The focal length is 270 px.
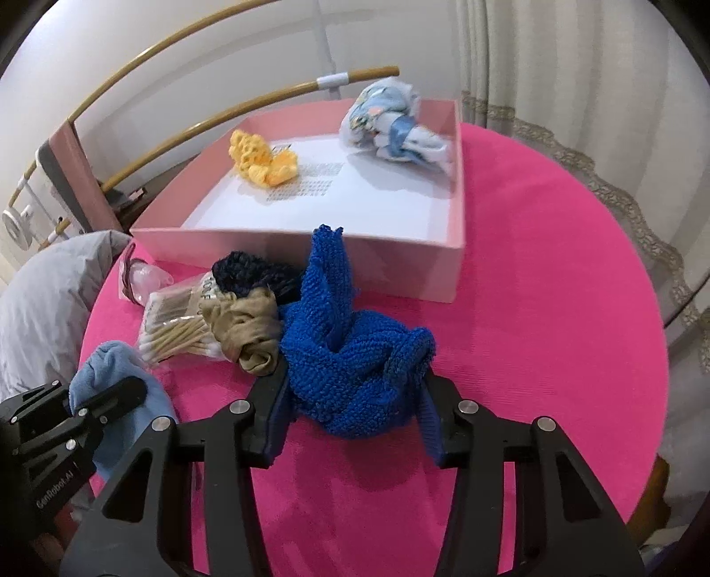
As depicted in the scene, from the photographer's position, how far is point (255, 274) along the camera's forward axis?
6.18 inches

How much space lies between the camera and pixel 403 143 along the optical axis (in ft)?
0.691

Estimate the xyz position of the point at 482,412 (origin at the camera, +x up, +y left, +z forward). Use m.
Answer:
(-0.039, -0.040, 0.071)

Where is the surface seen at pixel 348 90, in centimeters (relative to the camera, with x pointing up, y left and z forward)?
(111.3, 2.2, 127.6)

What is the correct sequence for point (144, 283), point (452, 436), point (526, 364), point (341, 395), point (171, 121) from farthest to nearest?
point (171, 121), point (144, 283), point (526, 364), point (341, 395), point (452, 436)

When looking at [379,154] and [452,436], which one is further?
[379,154]

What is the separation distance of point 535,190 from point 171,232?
1.080 ft

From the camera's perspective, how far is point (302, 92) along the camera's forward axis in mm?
969

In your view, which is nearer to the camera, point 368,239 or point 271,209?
point 368,239

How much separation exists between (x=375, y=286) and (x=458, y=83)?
1.862 meters

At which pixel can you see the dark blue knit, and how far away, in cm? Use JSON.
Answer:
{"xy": [355, 351], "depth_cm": 9.2}

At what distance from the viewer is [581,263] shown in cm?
15.7

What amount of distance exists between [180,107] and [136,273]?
5.144 feet

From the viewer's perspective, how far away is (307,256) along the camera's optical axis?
161 millimetres

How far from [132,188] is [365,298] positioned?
2.018m

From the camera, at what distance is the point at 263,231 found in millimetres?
153

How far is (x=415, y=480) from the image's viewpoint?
10.6 cm

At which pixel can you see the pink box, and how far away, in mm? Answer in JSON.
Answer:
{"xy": [386, 259], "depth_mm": 144}

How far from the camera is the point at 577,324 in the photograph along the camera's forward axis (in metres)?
0.133
